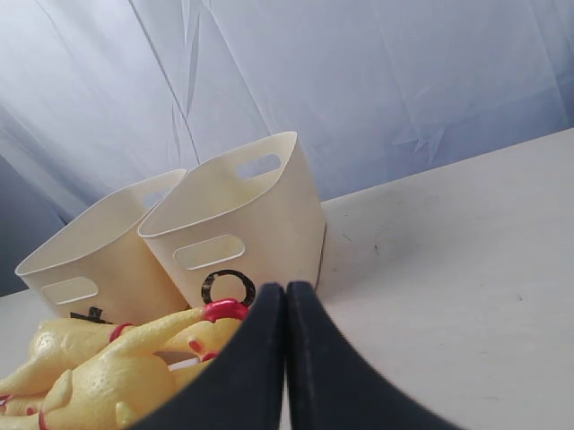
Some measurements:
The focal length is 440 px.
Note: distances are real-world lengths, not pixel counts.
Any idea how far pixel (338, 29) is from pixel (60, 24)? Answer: 518 mm
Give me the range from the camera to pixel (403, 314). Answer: 427 mm
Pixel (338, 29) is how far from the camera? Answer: 745 mm
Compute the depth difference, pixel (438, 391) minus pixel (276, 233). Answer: -120 mm
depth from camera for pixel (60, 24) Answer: 832 mm
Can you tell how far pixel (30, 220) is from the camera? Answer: 1197 mm
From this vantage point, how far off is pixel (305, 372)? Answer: 75 mm
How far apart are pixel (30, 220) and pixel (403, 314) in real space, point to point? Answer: 1109 mm
